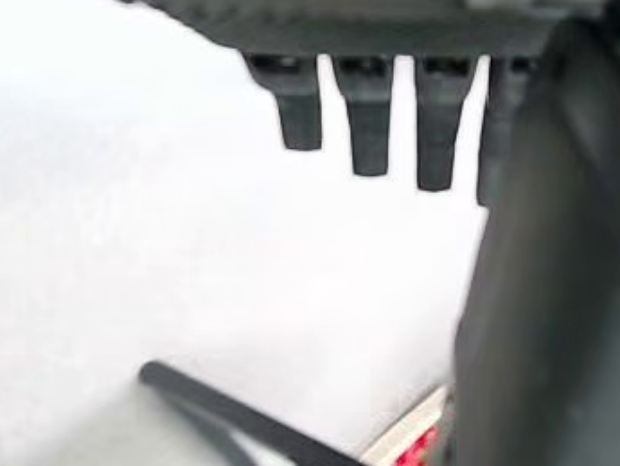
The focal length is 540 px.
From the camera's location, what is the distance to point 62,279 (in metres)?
0.66

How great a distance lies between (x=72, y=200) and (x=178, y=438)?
0.37m

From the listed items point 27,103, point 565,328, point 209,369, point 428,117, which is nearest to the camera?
point 565,328

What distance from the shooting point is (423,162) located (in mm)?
141

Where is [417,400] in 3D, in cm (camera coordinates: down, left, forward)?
(40.9, -26.6, 130.1)

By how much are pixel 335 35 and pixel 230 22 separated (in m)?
0.01

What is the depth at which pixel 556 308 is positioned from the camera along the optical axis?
0.194 feet

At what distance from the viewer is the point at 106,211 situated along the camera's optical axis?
68.6 centimetres

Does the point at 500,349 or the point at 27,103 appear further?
the point at 27,103

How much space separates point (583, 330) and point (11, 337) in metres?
0.68

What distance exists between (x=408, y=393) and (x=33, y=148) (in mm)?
954

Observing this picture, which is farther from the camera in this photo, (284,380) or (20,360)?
(284,380)

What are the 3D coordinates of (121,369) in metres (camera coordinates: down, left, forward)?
(0.172, 0.232, 0.729)

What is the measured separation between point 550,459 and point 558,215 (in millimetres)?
33

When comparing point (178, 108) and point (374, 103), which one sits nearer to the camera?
point (374, 103)

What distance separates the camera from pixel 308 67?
10.8cm

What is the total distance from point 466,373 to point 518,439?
1.3cm

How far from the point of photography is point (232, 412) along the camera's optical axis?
2.088ft

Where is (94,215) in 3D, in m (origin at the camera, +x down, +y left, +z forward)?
(-0.021, 0.244, 0.675)

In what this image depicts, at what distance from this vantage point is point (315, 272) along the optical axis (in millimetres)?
967

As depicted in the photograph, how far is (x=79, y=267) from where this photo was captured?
0.67 meters

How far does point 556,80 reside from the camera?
0.188ft

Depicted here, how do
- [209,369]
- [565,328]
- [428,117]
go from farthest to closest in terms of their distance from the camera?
[209,369] → [428,117] → [565,328]
